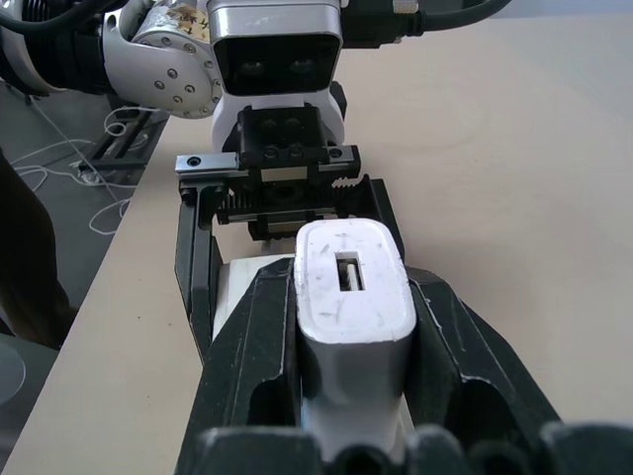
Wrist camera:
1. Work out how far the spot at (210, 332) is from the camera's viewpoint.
approximately 126 mm
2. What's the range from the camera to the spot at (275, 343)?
approximately 62 mm
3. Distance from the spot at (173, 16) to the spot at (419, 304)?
approximately 219 mm
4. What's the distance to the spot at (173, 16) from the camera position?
approximately 215 mm
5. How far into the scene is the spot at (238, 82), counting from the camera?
approximately 144 mm
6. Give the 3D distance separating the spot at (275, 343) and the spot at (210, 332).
approximately 71 mm
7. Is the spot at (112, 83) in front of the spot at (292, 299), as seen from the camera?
nope
